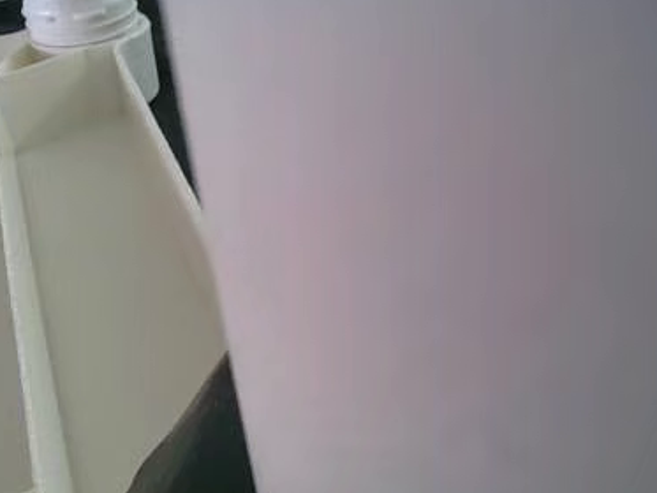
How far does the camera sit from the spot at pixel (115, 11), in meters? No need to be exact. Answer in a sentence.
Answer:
Measured from the camera, the spot at pixel (115, 11) is 0.33 m away.
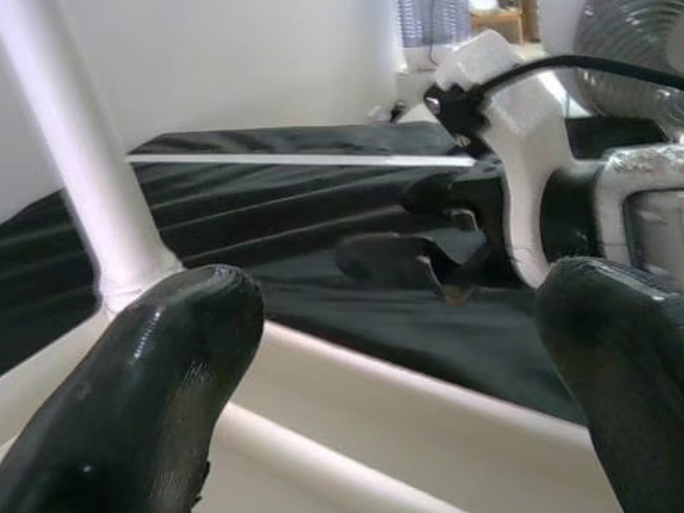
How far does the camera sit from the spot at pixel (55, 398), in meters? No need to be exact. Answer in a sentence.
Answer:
Measured from the camera, the spot at pixel (55, 398) is 0.06 m away.
